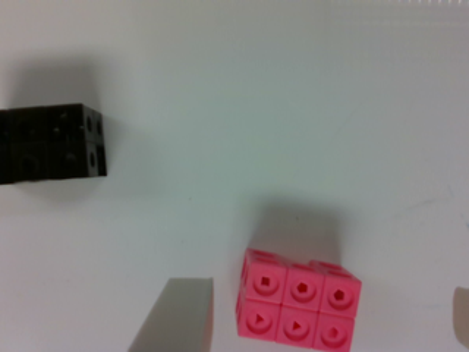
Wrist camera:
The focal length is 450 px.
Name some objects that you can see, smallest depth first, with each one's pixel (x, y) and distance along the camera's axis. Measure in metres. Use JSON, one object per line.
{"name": "black block", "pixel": [5, 153], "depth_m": 0.232}
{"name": "black block", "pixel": [5, 120], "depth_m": 0.233}
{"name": "black block", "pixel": [27, 125], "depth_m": 0.234}
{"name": "black block", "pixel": [30, 162], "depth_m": 0.234}
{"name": "black block", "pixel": [71, 122], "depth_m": 0.234}
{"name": "black block", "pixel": [71, 160], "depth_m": 0.235}
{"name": "pink block", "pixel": [296, 327], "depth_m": 0.236}
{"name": "pink block", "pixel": [255, 319], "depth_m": 0.236}
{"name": "pink block", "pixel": [264, 273], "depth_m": 0.236}
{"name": "pink block", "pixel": [334, 333], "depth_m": 0.238}
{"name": "pink block", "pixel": [304, 285], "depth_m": 0.238}
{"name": "pink block", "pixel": [340, 295], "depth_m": 0.239}
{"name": "black block", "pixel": [101, 159], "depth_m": 0.262}

